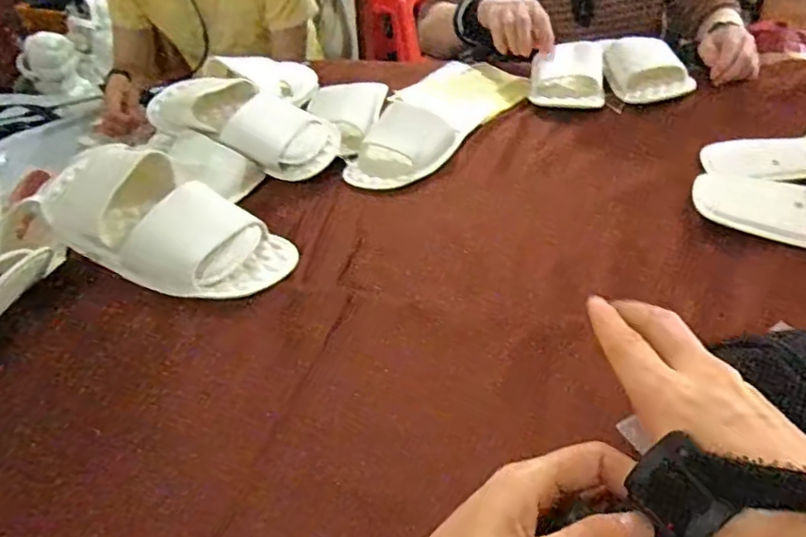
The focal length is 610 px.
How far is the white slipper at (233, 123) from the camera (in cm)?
75.5
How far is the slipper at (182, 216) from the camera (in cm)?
64.3
